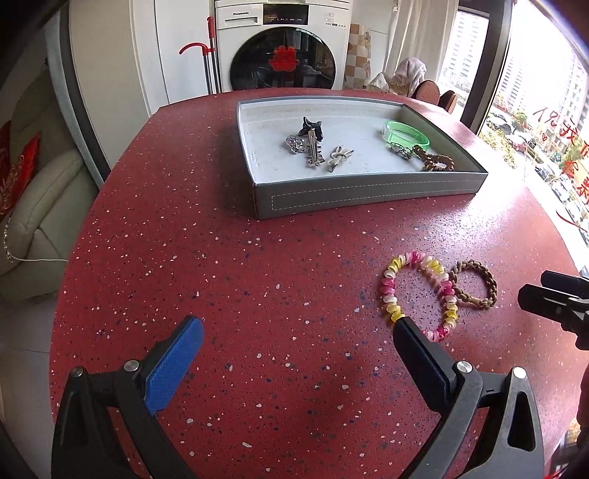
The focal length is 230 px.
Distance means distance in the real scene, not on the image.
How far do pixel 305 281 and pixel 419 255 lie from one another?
9.2 centimetres

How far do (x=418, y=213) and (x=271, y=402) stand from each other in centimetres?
20.0

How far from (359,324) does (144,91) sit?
90.2 cm

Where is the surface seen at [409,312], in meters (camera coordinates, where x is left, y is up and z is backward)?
(-0.077, -0.042, -0.139)

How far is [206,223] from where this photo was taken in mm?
179

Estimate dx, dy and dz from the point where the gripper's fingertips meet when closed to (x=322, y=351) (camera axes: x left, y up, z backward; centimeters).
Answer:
(-1.6, -2.4, 0.5)

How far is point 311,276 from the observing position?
15.4cm

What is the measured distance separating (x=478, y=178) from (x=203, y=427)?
353 mm

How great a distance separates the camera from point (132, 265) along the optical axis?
0.504 ft

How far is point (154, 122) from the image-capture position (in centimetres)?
32.2

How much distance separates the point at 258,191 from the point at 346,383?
13.7cm

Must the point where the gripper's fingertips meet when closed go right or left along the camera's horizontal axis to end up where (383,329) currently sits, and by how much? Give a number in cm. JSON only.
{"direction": "right", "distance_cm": 5.6}

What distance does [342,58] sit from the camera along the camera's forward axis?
0.794 meters

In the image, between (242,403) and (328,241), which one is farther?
(328,241)

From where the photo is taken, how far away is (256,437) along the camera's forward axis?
0.308ft

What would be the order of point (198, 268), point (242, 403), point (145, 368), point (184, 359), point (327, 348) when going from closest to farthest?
1. point (145, 368)
2. point (184, 359)
3. point (242, 403)
4. point (327, 348)
5. point (198, 268)

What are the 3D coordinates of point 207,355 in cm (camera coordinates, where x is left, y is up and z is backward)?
(5.5, -6.3, -12.0)

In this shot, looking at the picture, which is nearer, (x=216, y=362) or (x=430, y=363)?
(x=430, y=363)

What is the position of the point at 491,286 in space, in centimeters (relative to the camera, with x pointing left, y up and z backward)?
(-17.8, -3.2, -15.0)

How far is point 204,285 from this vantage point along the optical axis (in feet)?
0.483

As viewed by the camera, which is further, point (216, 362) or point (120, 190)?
point (120, 190)

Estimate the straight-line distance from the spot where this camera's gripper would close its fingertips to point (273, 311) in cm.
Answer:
1.7

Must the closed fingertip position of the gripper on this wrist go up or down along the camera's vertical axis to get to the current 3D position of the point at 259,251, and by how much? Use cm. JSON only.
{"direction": "up", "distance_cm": 3.5}

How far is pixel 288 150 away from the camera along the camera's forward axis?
23.9 centimetres

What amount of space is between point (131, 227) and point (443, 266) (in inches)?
11.19

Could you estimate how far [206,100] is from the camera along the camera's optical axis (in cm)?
37.0

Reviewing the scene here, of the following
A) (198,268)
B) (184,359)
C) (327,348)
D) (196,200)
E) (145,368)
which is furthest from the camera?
(196,200)
